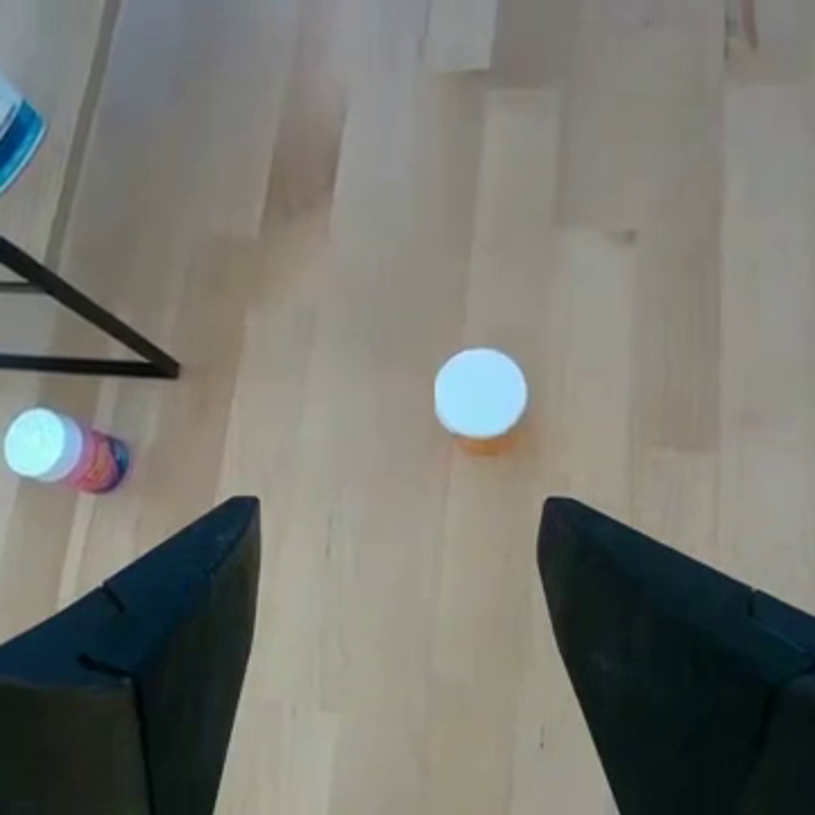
Q1. Is a gripper opening of 0.026 m too small to fit around the white cap near (478,376)? (Y/N)
A1. Y.

Q2. The pink bottle stays where it is. Does the white cap near (478,376) need to be moved left or right to reach it?
A2. Left.

Q3. Does the pink bottle have a width larger than 0.06 m? (Y/N)
A3. N.

